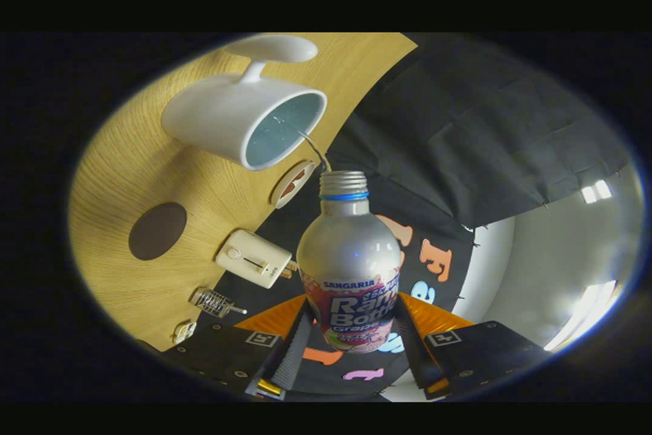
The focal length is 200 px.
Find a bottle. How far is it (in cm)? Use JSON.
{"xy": [347, 257], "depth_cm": 9.6}
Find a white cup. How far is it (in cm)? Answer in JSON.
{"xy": [221, 113], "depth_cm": 6.8}
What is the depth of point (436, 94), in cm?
51.5
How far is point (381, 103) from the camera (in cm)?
62.5
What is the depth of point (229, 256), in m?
0.44
